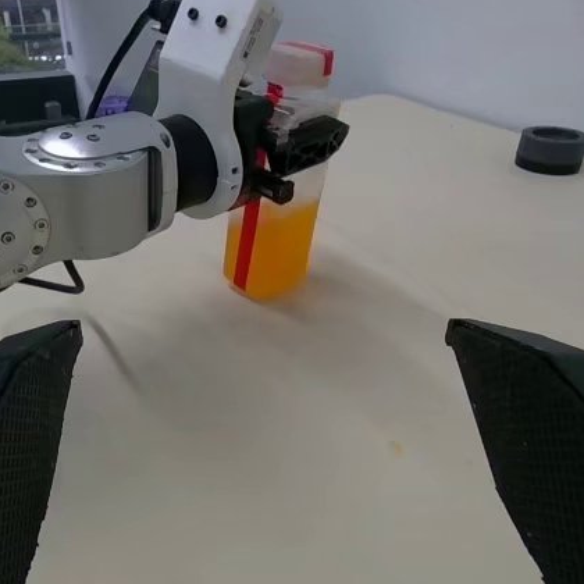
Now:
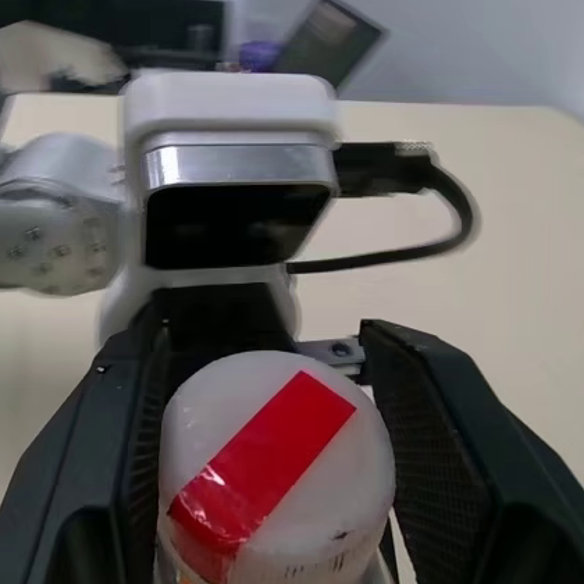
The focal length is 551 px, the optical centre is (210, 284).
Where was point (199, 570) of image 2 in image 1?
moved
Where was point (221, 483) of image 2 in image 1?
moved
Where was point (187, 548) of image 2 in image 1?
moved
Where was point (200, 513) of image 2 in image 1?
moved
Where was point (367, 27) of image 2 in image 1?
hidden
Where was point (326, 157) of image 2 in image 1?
moved
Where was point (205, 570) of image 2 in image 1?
moved
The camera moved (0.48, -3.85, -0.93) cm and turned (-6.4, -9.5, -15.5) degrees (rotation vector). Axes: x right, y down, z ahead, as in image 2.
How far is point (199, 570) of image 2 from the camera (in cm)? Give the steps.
Same point in image 1: it moved, so can't triangulate
Estimated depth ≈ 7.6 cm
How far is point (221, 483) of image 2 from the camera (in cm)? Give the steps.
Same point in image 1: it moved, so can't triangulate
Estimated depth ≈ 7.3 cm
